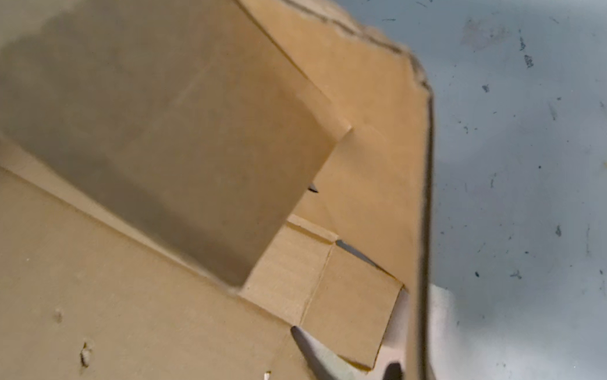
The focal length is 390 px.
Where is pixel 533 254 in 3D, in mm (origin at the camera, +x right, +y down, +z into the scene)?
(123, 33, 191)

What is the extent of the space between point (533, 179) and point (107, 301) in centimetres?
25.7

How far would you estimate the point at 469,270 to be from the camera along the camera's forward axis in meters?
0.202

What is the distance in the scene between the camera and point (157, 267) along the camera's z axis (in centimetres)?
26.6

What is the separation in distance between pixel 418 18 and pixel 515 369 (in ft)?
0.685

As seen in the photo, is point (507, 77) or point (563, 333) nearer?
point (563, 333)

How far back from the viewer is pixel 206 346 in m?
0.243

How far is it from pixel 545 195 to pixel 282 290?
6.09 inches

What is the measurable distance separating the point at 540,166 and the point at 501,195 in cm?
2.8

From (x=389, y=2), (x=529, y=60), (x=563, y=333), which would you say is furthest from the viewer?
(x=389, y=2)

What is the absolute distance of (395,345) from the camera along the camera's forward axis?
8.09 inches

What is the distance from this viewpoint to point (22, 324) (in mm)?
290

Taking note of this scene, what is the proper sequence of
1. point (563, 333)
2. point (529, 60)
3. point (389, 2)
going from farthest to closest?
point (389, 2)
point (529, 60)
point (563, 333)

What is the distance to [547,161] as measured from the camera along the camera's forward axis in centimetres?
20.0

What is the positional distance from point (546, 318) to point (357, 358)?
98 mm

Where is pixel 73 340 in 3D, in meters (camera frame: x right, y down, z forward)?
(-0.125, 0.079, 0.274)

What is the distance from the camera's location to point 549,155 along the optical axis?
0.658 ft

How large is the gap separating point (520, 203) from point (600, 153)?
5.5 centimetres

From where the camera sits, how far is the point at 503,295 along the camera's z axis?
0.192 metres

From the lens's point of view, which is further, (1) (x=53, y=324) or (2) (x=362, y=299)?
(1) (x=53, y=324)

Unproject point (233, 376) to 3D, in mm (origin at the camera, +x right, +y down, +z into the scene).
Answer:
(-33, 91, 233)

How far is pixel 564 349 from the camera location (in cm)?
17.6

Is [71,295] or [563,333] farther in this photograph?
[71,295]
